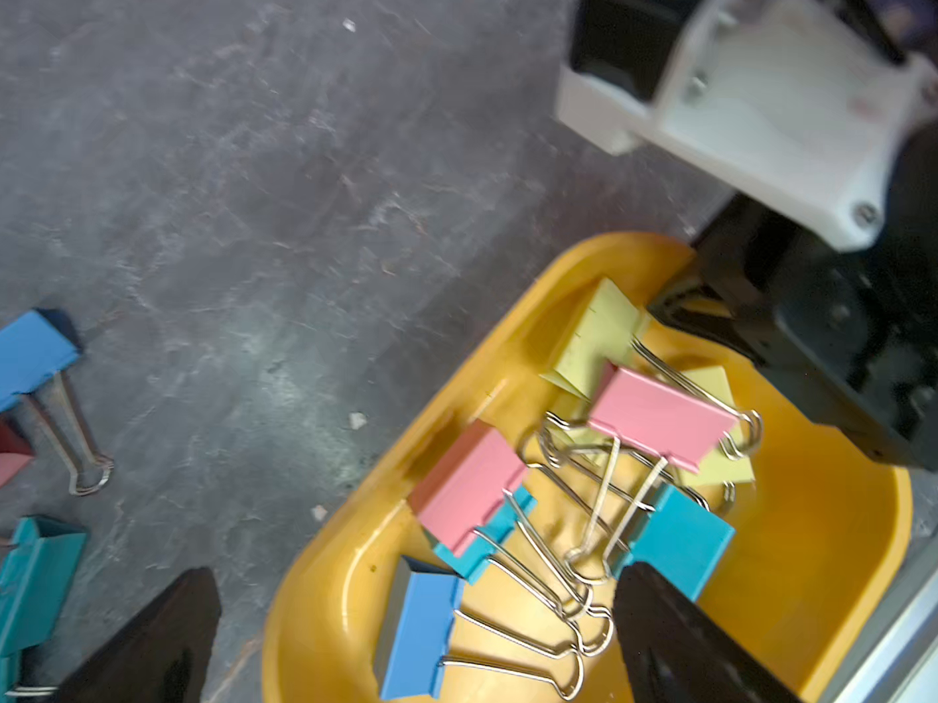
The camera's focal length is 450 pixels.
[request] Measuring sideways from the blue clip at <34, 578>, which edge of the frame, left or right, could a ruler reach only in the longest distance? Format: JSON
[reply] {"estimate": "right"}
[request] Suppose a hand presses on the camera-view right side of the blue clip at <34, 578> and shoves it sideways; will the blue clip at <34, 578> go toward the gripper or away from the gripper? Format: JSON
[reply] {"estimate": "away from the gripper"}
